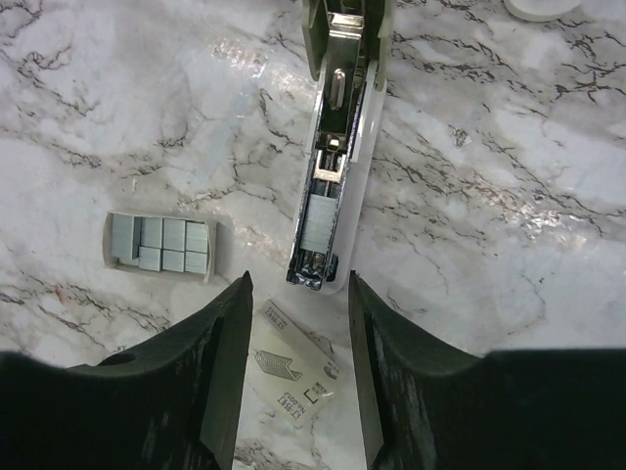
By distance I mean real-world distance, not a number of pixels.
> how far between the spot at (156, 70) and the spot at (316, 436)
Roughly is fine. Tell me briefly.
Best guess: 20 cm.
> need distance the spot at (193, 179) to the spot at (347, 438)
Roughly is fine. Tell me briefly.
About 15 cm, straight-line.
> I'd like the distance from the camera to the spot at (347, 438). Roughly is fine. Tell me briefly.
Close to 20 cm.
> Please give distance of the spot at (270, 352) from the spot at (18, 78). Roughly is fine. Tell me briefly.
About 20 cm, straight-line.
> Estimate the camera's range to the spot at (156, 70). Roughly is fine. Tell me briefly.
19 cm from the camera.
